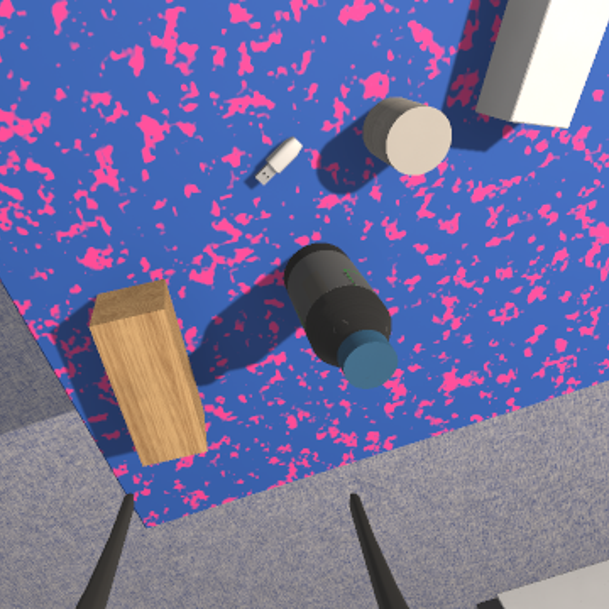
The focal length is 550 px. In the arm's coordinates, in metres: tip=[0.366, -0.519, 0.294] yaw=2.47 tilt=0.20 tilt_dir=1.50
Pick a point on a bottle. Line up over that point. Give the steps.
Bottle: at (340, 315)
Spot straight below the gripper: (202, 243)
Offset right in the picture ≈ 0.072 m
Offset up in the picture ≈ -0.012 m
Picture right, in the arm's axes = (cos(yaw), sin(yaw)) = (cos(2.47), sin(2.47)) = (-0.783, 0.622)
Picture up, in the arm's axes = (-sin(yaw), cos(yaw)) = (-0.622, -0.783)
Move = offset right × picture right + offset up × picture up = 0.072 × (-0.783, 0.622) + (-0.012) × (-0.622, -0.783) = (-0.049, 0.054) m
New position = tip + move = (0.366, -0.519) + (-0.049, 0.054) = (0.317, -0.465) m
Distance to move = √((-0.049)² + 0.054²) = 0.073 m
Lined up to begin with (within 0.02 m)? 0.073 ≥ 0.02, so no
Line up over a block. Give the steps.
Block: at (149, 371)
Spot straight below the gripper: (202, 243)
Offset right in the picture ≈ -0.042 m
Offset up in the picture ≈ -0.071 m
Picture right, in the arm's axes = (cos(yaw), sin(yaw)) = (cos(2.47), sin(2.47)) = (-0.783, 0.622)
Picture up, in the arm's axes = (-sin(yaw), cos(yaw)) = (-0.622, -0.783)
Move = offset right × picture right + offset up × picture up = -0.042 × (-0.783, 0.622) + (-0.071) × (-0.622, -0.783) = (0.077, 0.029) m
New position = tip + move = (0.366, -0.519) + (0.077, 0.029) = (0.443, -0.490) m
Distance to move = √(0.077² + 0.029²) = 0.082 m
Lined up to begin with (within 0.02 m)? 0.082 ≥ 0.02, so no
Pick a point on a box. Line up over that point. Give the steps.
Box: at (543, 60)
Spot straight below the gripper: (202, 243)
Offset right in the picture ≈ 0.193 m
Offset up in the picture ≈ 0.116 m
Picture right, in the arm's axes = (cos(yaw), sin(yaw)) = (cos(2.47), sin(2.47)) = (-0.783, 0.622)
Picture up, in the arm's axes = (-sin(yaw), cos(yaw)) = (-0.622, -0.783)
Move = offset right × picture right + offset up × picture up = 0.193 × (-0.783, 0.622) + 0.116 × (-0.622, -0.783) = (-0.223, 0.029) m
New position = tip + move = (0.366, -0.519) + (-0.223, 0.029) = (0.143, -0.490) m
Distance to move = √((-0.223)² + 0.029²) = 0.225 m
Lined up to begin with (within 0.02 m)? 0.225 ≥ 0.02, so no
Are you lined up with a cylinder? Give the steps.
Cylinder: at (406, 134)
Spot straight below the gripper: (202, 243)
Offset right in the picture ≈ 0.118 m
Offset up in the picture ≈ 0.077 m
Picture right, in the arm's axes = (cos(yaw), sin(yaw)) = (cos(2.47), sin(2.47)) = (-0.783, 0.622)
Picture up, in the arm's axes = (-sin(yaw), cos(yaw)) = (-0.622, -0.783)
Move = offset right × picture right + offset up × picture up = 0.118 × (-0.783, 0.622) + 0.077 × (-0.622, -0.783) = (-0.140, 0.013) m
New position = tip + move = (0.366, -0.519) + (-0.140, 0.013) = (0.226, -0.506) m
Distance to move = √((-0.140)² + 0.013²) = 0.141 m
Lined up (within 0.02 m)? 0.141 ≥ 0.02, so no
